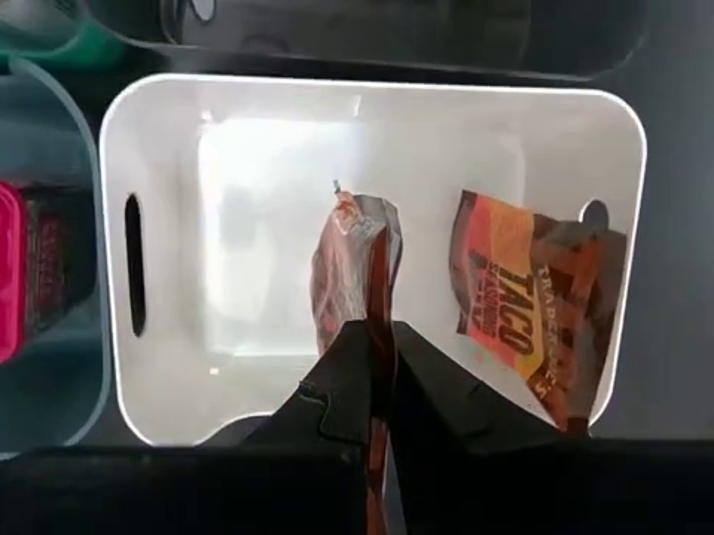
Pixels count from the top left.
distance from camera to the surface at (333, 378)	77 millimeters
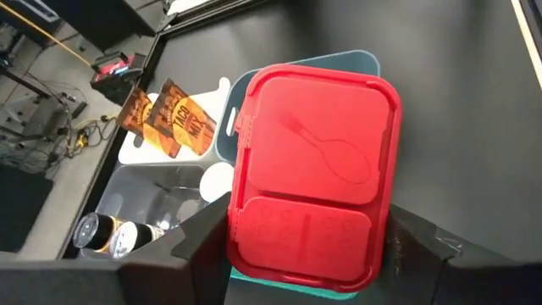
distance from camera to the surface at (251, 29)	588 millimeters
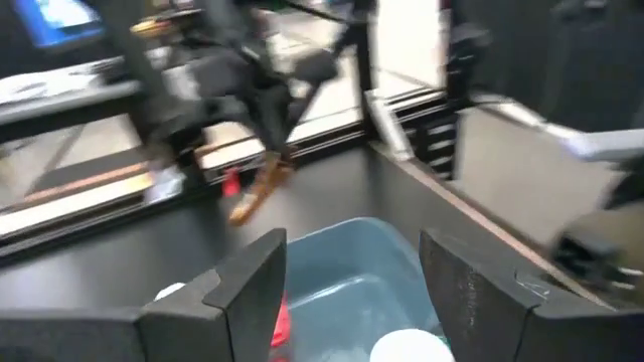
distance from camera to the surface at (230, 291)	64 millimeters
